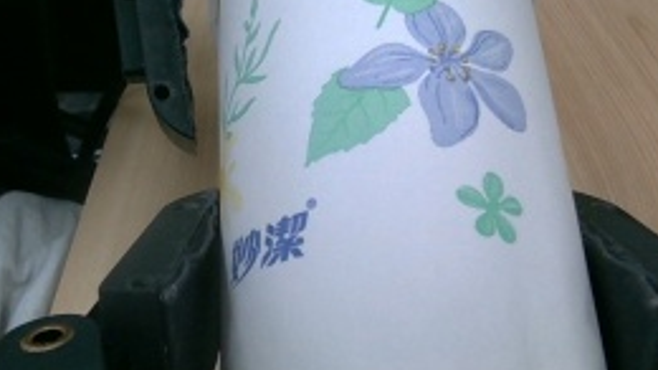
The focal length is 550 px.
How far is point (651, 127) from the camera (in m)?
0.282
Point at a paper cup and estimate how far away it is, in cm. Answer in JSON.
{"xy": [413, 348], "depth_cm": 6.5}
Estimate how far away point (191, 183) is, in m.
0.310
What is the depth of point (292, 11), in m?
0.087
